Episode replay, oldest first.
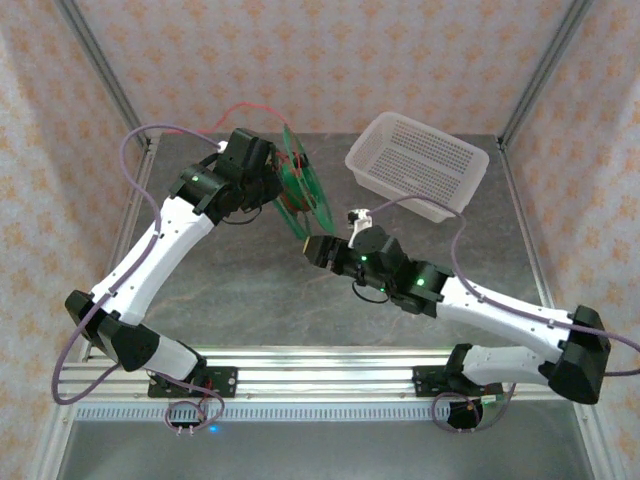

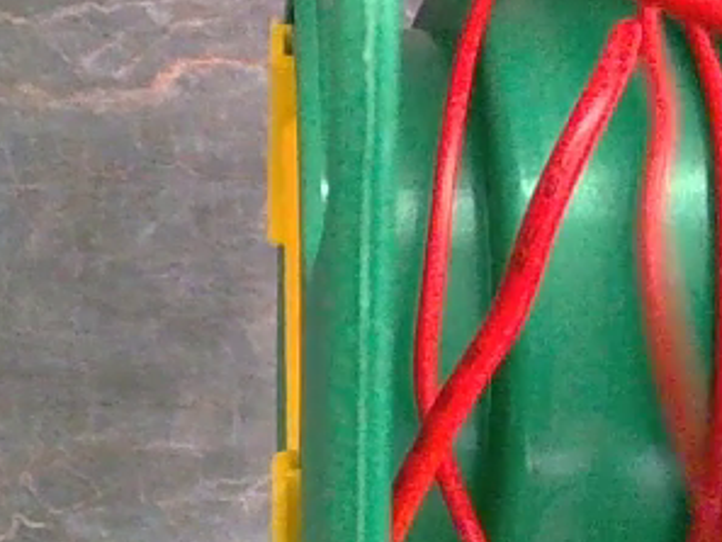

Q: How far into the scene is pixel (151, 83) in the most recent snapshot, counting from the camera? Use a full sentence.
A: By my estimate, pixel (151, 83) in the most recent snapshot is 39.0 centimeters from the camera.
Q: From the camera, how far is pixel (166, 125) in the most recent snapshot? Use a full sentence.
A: Measured from the camera, pixel (166, 125) in the most recent snapshot is 39.1 centimeters away.
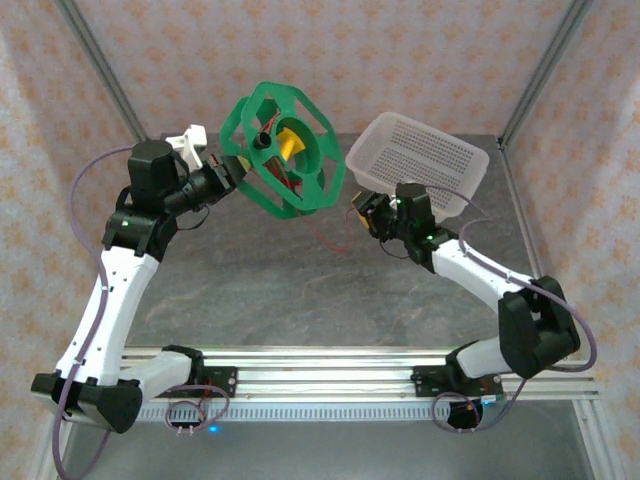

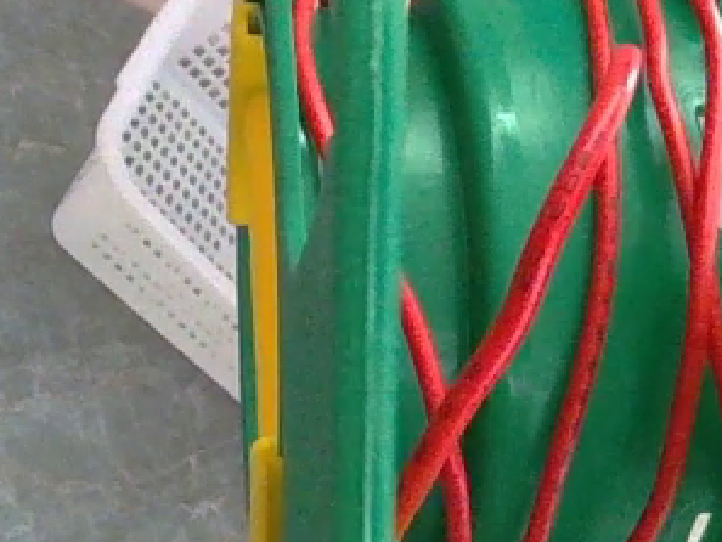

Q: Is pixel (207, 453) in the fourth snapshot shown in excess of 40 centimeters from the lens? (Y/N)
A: Y
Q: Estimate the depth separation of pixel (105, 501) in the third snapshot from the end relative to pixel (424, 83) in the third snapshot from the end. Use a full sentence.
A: The depth of pixel (105, 501) in the third snapshot from the end exceeds that of pixel (424, 83) in the third snapshot from the end by 23.7 centimeters.
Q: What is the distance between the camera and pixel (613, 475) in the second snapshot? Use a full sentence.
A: Relative to the camera, pixel (613, 475) in the second snapshot sits at a depth of 12.0 centimeters.
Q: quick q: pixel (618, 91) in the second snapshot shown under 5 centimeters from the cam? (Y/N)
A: N
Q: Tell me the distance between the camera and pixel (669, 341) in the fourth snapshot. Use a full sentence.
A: The range from the camera to pixel (669, 341) in the fourth snapshot is 12.2 centimeters.
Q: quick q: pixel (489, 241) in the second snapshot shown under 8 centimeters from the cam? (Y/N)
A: N
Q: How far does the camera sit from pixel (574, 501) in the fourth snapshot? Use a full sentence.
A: Pixel (574, 501) in the fourth snapshot appears at a camera distance of 12.1 centimeters.
